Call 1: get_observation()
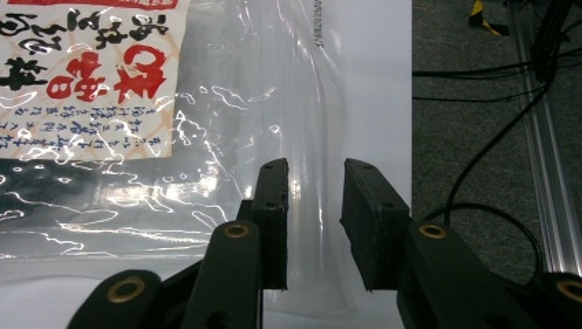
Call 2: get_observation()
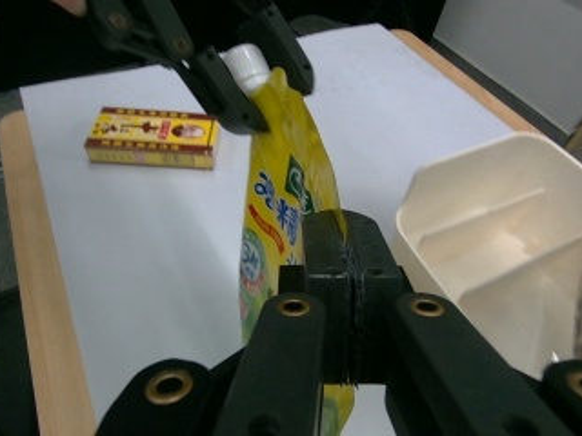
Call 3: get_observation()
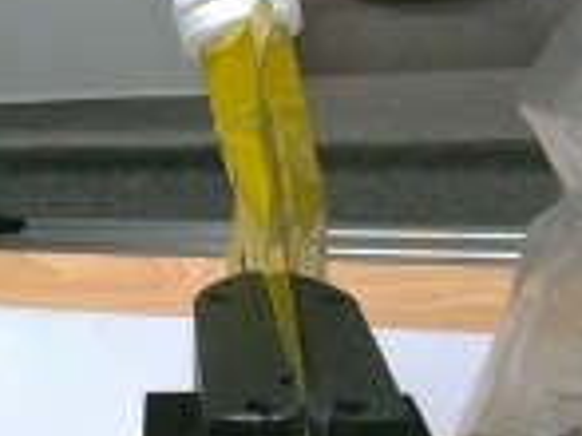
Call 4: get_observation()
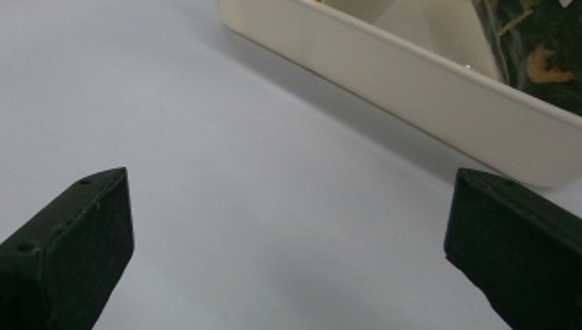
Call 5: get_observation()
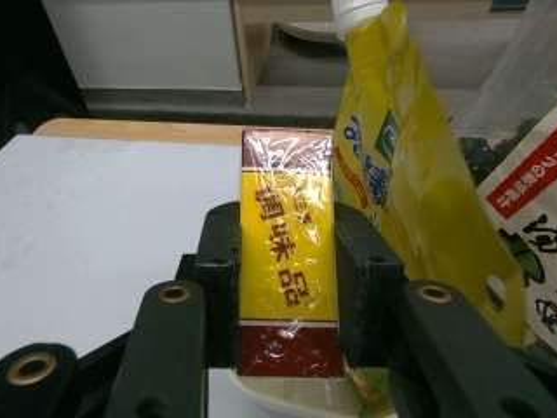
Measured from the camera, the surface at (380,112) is 14.3 cm away.
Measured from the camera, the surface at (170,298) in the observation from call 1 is 6.4 cm away.
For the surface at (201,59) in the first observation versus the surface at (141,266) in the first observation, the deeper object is the surface at (201,59) in the first observation.
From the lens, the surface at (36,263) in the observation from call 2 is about 32.7 cm away.
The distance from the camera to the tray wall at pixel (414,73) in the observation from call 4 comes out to 17.1 cm.
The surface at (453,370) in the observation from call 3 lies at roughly 40.0 cm from the camera.
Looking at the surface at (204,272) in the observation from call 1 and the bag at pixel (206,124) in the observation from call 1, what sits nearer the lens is the surface at (204,272) in the observation from call 1.
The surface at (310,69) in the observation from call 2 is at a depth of 18.1 cm.
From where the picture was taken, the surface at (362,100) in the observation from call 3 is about 160.0 cm away.
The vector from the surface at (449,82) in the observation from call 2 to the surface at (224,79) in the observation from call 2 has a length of 44.7 cm.
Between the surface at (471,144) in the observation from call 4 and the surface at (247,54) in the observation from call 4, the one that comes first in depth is the surface at (471,144) in the observation from call 4.
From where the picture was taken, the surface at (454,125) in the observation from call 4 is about 17.8 cm away.
